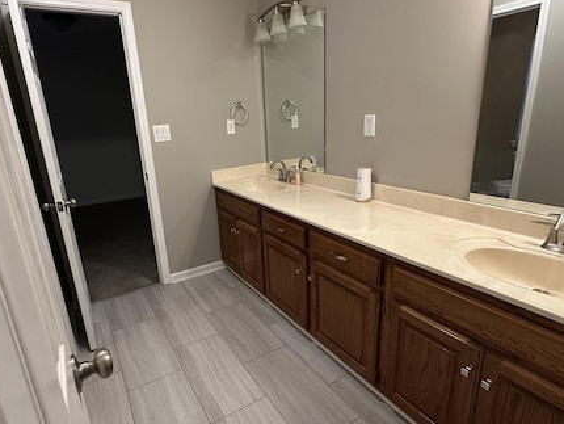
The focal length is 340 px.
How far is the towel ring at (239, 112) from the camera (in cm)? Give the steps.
Opposite edges: (239, 100), (239, 126)
Physical size: about 22.2 cm
Size in the image = 126 - 100 = 26 px
Distance = focal length * physical size / size in the image = 340 * 22.2 / 26 = 290.3 cm
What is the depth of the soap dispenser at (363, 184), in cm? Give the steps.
Opposite edges: (363, 168), (363, 201)
Physical size: about 20.5 cm
Size in the image = 201 - 168 = 33 px
Distance = focal length * physical size / size in the image = 340 * 20.5 / 33 = 211.2 cm
